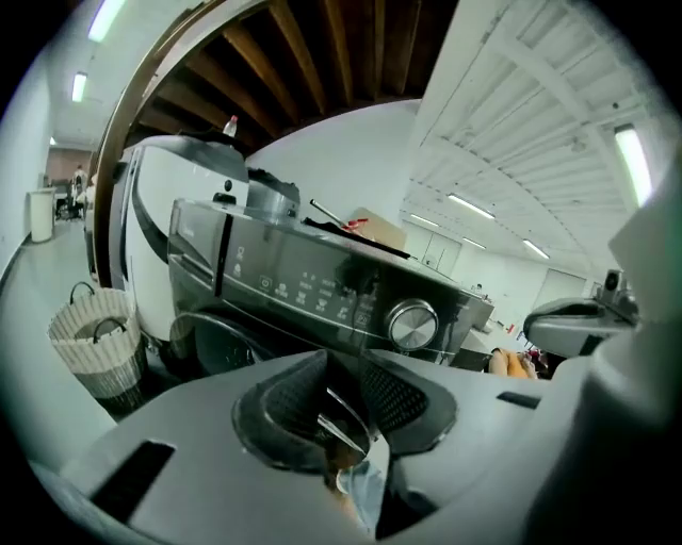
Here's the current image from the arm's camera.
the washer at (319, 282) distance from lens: 20 centimetres
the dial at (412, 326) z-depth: 18 centimetres
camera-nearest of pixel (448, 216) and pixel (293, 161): pixel (293, 161)
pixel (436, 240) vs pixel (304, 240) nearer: pixel (304, 240)
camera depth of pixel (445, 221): 481 centimetres
